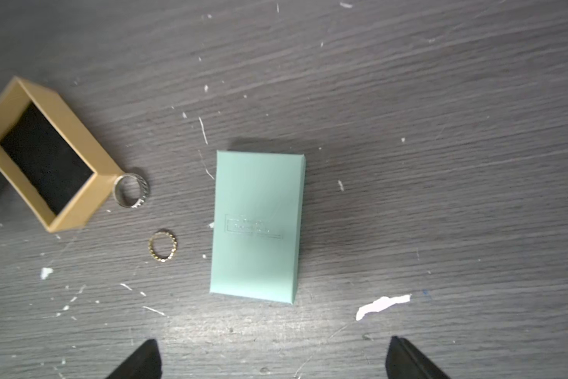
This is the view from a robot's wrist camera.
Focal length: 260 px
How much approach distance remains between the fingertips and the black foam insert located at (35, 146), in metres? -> Around 0.115 metres forward.
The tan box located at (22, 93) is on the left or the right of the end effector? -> left
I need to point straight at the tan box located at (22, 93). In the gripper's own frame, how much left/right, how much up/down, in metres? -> You'd move 0.174 metres left and 0.072 metres up.
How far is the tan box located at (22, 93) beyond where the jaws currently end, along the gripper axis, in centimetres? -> 11.9 centimetres from the fingertips.
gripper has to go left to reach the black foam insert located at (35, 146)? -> yes
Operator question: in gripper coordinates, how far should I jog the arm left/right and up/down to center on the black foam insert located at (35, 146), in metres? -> Go 0.175 metres left and 0.040 metres up.
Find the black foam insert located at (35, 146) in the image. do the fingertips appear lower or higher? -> The fingertips are lower in the image.
